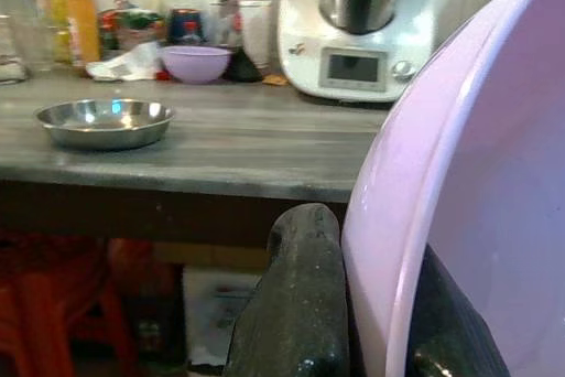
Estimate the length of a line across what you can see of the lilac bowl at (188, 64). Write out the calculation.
Real size ≈ 12.6 cm
Opposite edges: (164, 64), (227, 64)
Size in the image = 227 − 164 = 63 px
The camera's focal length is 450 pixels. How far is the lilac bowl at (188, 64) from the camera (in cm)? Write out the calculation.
Distance from the camera = focal length × real size ÷ size in the image = 450 × 12.6 ÷ 63 = 90.0 cm
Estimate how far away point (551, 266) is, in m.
0.135
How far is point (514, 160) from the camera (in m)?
0.120
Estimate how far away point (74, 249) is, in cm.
83.2
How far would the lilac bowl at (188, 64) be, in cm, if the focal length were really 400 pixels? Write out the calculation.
Distance from the camera = focal length × real size ÷ size in the image = 400 × 12.6 ÷ 63 = 80.0 cm
